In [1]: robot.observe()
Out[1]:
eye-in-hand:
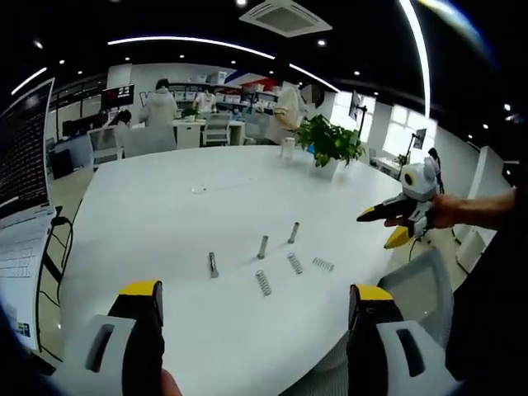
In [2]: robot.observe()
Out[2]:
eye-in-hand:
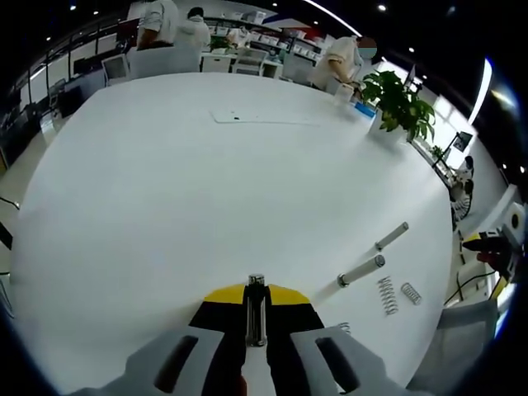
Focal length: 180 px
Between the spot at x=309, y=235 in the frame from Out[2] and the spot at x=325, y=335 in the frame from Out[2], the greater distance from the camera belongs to the spot at x=309, y=235 in the frame from Out[2].
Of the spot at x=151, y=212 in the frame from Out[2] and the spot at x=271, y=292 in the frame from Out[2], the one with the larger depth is the spot at x=151, y=212 in the frame from Out[2].
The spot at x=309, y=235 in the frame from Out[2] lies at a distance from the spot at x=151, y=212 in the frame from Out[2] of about 17.8 centimetres.
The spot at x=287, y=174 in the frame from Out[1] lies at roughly 86.3 centimetres from the camera.
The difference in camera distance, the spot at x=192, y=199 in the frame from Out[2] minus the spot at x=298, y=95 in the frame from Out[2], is -45.2 centimetres.
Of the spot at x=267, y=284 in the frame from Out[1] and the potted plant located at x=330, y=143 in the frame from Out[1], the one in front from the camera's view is the spot at x=267, y=284 in the frame from Out[1].
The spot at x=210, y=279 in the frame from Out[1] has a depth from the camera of 30.1 centimetres.
